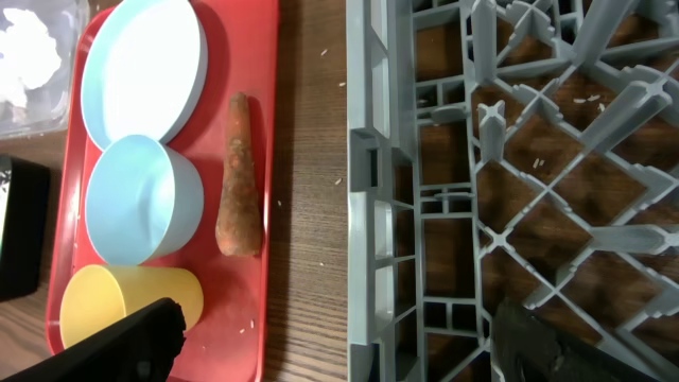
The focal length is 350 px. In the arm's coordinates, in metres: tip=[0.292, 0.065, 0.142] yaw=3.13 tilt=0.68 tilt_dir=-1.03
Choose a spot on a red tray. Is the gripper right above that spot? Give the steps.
Red tray: at (223, 353)
Spot straight below the gripper: (420, 273)
Error right in the image ~ -0.172 m
Error up in the image ~ -0.078 m
Image right, in the arm's axes = (cos(yaw), sin(yaw)) = (cos(3.13), sin(3.13)) = (-1.000, 0.012)
Image up, in the arm's axes = (-sin(yaw), cos(yaw)) = (-0.012, -1.000)
Move = error right * image right + error up * image up = -0.172 * (-1.000, 0.012) + (-0.078) * (-0.012, -1.000) = (0.173, 0.076) m
Target = tip + move = (0.292, 0.065) + (0.173, 0.076) = (0.465, 0.141) m
Length of the move = sqrt(0.173**2 + 0.076**2) = 0.189 m
Lined up (within 0.02 m)? 0.189 >= 0.02, so no
